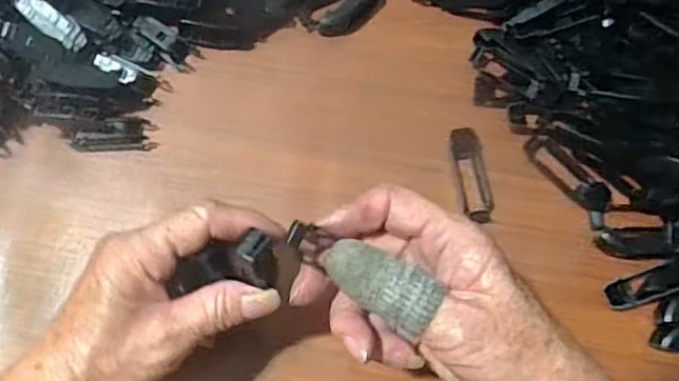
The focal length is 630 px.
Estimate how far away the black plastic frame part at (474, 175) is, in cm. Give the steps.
Opposite edges: (460, 127), (481, 223)
Physical span ≈ 5.9 cm
Span in pixels = √((481 - 460)² + (223 - 127)²) = 98 px
Depth = focal length × physical span / span in pixels = 630 × 5.9 / 98 = 37.9 cm
